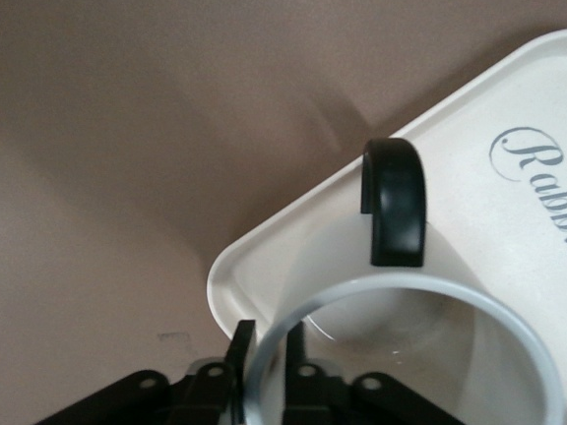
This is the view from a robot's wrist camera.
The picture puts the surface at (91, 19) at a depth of 7.1 inches.
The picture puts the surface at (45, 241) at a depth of 8.6 inches.
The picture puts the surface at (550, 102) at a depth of 6.2 inches.
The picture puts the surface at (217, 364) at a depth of 4.8 inches.
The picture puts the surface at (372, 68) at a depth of 6.7 inches.
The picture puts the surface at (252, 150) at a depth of 7.4 inches.
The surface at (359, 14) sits 6.4 inches from the camera.
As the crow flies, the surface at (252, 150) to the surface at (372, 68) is 2.6 inches.
